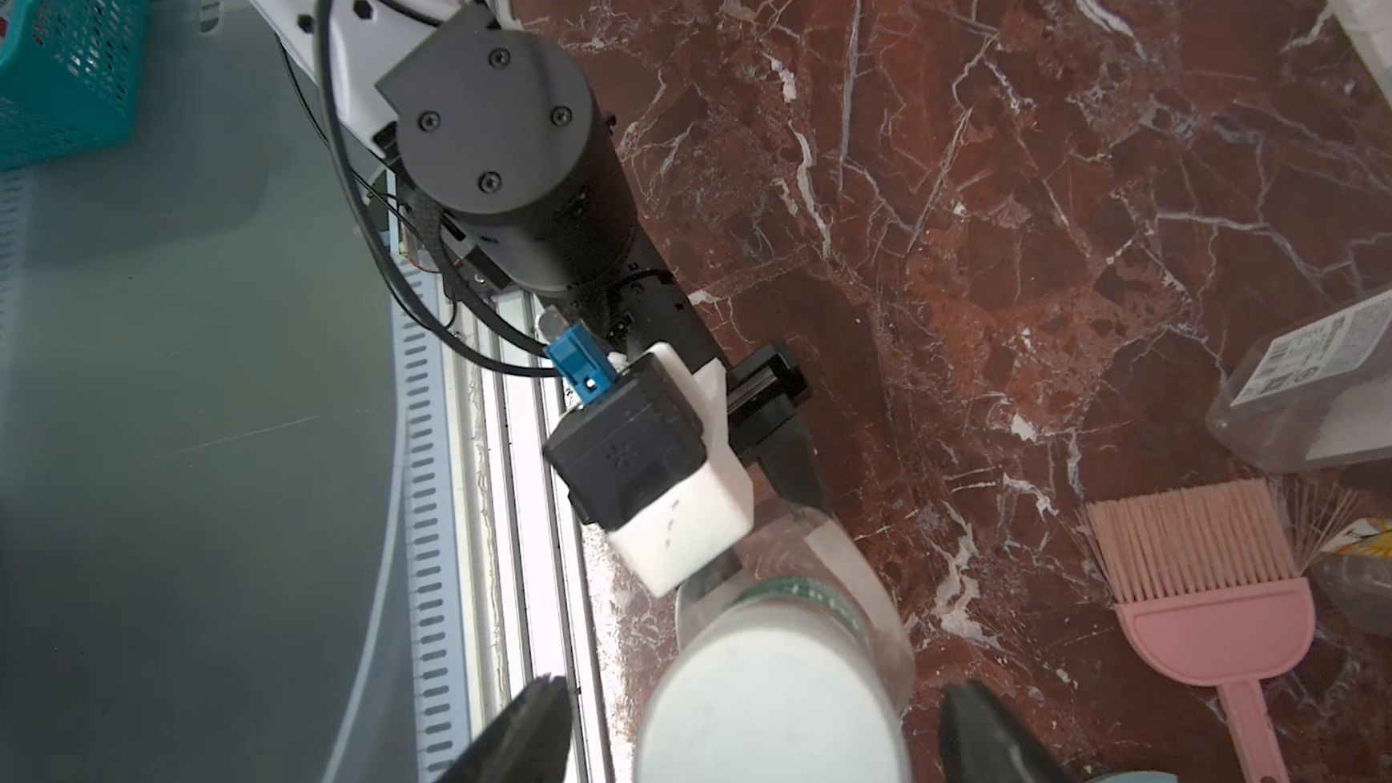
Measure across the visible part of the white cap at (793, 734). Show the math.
Real size ≈ 3.7 cm
Edge pixels: (641, 734), (901, 734)
Apparent size = 901 - 641 = 260 px
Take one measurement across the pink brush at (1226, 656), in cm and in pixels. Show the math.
Real size ≈ 10.0 cm
Edge pixels: (1168, 676), (1314, 628)
Apparent size = sqrt((1314 - 1168)^2 + (676 - 628)^2) = 154 px
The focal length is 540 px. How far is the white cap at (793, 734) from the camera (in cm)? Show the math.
Depth = focal length * real size / apparent size = 540 * 3.7 / 260 = 7.7 cm
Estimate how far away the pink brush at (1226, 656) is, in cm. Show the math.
Depth = focal length * real size / apparent size = 540 * 10.0 / 154 = 35.1 cm
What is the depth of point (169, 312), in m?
0.47
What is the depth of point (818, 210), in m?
0.45
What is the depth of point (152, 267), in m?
0.48
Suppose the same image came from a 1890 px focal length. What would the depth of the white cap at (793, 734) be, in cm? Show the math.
Depth = focal length * real size / apparent size = 1890 * 3.7 / 260 = 26.9 cm
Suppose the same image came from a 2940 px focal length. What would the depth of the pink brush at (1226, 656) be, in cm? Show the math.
Depth = focal length * real size / apparent size = 2940 * 10.0 / 154 = 190.9 cm
